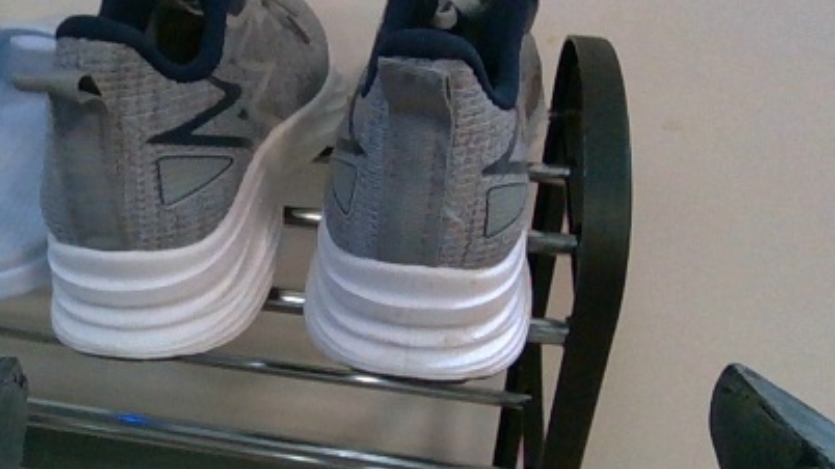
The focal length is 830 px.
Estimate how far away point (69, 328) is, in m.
0.314
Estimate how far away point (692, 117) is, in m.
0.517
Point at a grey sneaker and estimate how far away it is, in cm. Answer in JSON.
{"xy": [418, 285], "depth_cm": 28.3}
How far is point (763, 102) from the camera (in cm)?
50.6
